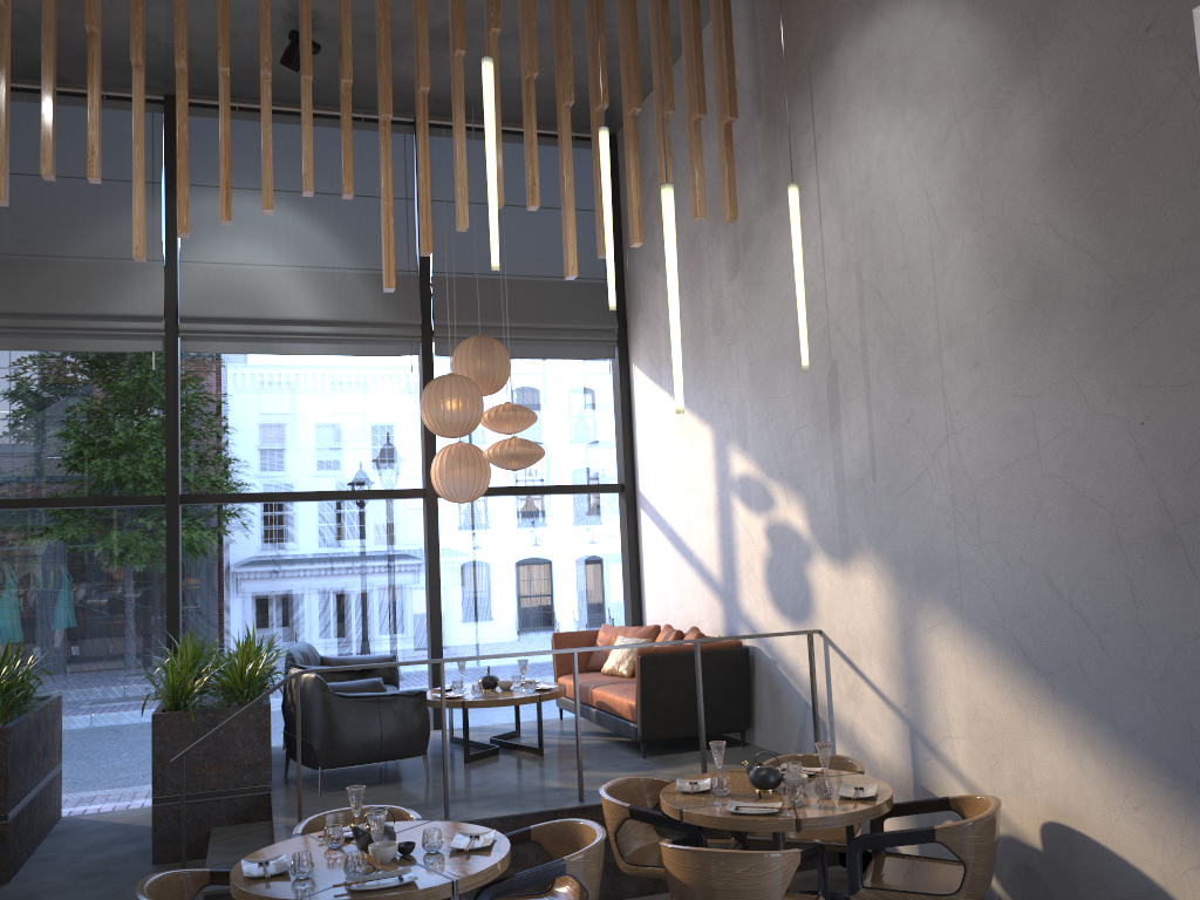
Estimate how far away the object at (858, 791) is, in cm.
479.5
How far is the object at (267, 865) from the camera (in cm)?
402.2
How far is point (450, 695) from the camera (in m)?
7.399
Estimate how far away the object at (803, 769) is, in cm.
532.5
